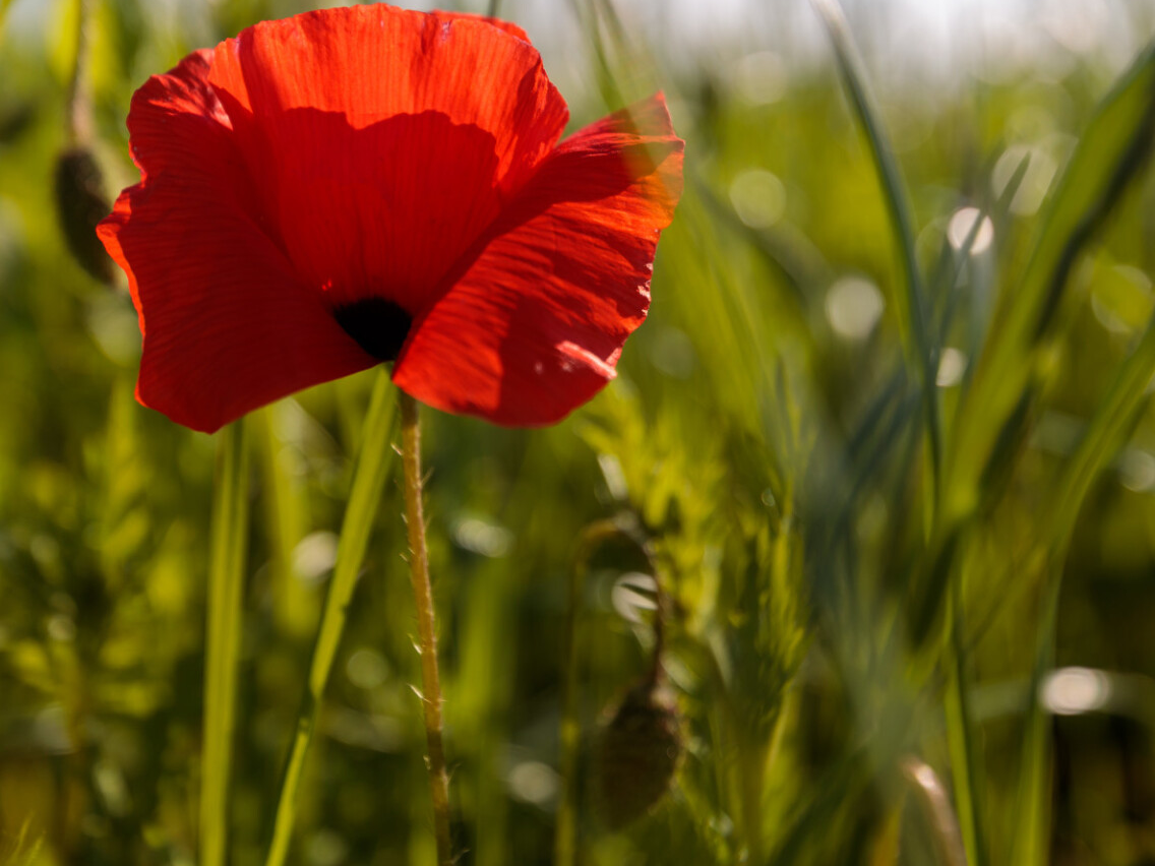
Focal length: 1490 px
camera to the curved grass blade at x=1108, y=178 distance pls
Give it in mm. Around 204 millimeters
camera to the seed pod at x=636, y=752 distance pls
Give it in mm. Around 204 millimeters
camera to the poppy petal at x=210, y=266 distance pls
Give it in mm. Around 173 millimeters
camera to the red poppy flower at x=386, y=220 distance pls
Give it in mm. Around 190 millimeters
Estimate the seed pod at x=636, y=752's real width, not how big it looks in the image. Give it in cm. Around 1.1 centimeters
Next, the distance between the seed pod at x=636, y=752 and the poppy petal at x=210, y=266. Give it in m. Around 0.089 meters
